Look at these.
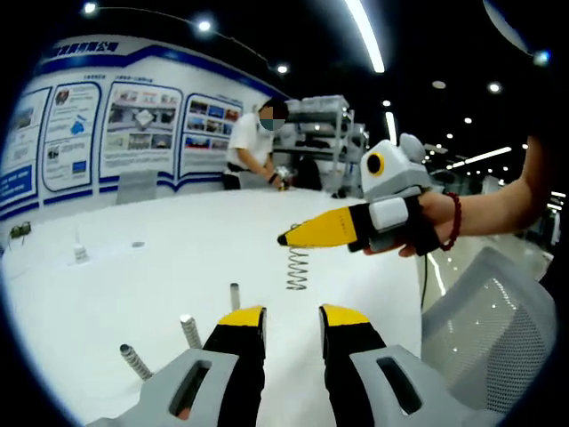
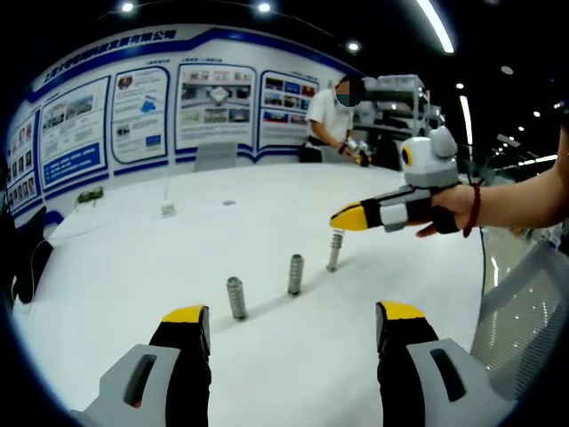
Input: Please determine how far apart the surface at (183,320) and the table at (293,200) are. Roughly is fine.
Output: roughly 0.5 m
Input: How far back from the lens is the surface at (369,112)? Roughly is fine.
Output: roughly 2.3 m
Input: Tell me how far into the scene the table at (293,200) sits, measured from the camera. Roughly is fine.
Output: roughly 0.6 m
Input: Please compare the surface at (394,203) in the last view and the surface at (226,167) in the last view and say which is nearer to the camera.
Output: the surface at (394,203) in the last view
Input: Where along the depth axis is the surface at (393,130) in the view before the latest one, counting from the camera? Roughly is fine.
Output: roughly 4.2 m
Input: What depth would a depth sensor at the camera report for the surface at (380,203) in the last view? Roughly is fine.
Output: roughly 0.2 m
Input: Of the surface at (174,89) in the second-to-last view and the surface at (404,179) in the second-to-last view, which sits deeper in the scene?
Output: the surface at (174,89) in the second-to-last view
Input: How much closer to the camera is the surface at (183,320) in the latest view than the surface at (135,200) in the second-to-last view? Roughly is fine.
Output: 1.2 m
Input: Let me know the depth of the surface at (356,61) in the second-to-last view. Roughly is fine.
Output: roughly 2.1 m
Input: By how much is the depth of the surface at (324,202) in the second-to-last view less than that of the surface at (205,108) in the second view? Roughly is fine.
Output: 0.5 m
